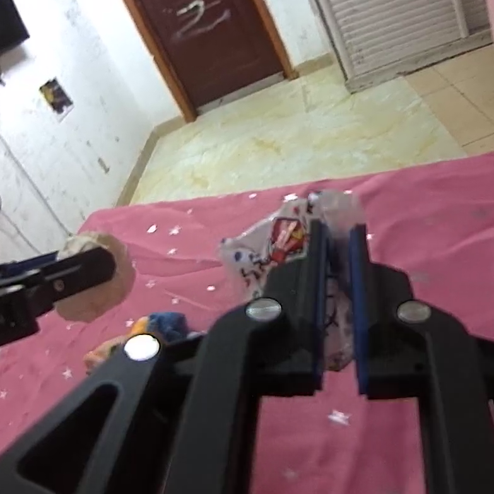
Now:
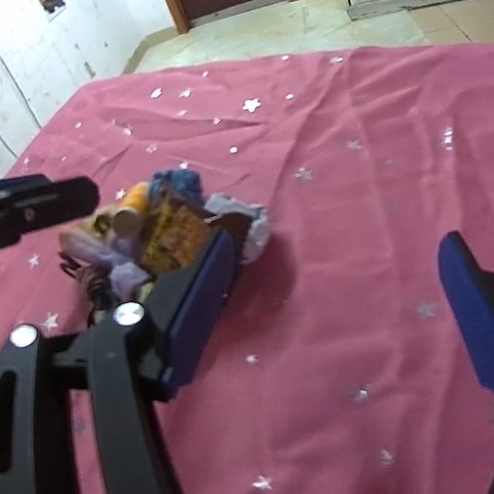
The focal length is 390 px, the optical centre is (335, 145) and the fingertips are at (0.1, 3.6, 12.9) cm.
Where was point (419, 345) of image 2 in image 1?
[331, 444]
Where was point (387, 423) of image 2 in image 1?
out of view
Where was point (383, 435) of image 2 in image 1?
out of view
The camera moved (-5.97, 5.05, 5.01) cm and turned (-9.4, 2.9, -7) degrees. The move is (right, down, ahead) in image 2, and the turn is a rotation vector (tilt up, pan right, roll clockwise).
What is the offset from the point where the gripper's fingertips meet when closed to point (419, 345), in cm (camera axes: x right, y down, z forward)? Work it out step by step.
Same point in image 1: (331, 444)
Lens distortion: too large to triangulate
Depth ~ 13.4 cm
Right of the camera ~ 3.2 cm
Down from the camera ~ 7.7 cm
Offset = (right, down, depth) - fingertips = (3.2, 7.7, 13.4) - (0.1, 3.6, 12.9) = (3.1, 4.1, 0.5) cm
Between the fingers? no
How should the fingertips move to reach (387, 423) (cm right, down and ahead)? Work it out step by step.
Same point in image 1: out of view, so can't triangulate
Depth ~ 11.3 cm
Right of the camera ~ 1.9 cm
Down from the camera ~ 10.0 cm
Offset = (right, down, depth) - fingertips = (1.9, 10.0, 11.3) - (0.1, 3.6, 12.9) = (1.8, 6.4, -1.6) cm
Between the fingers? no
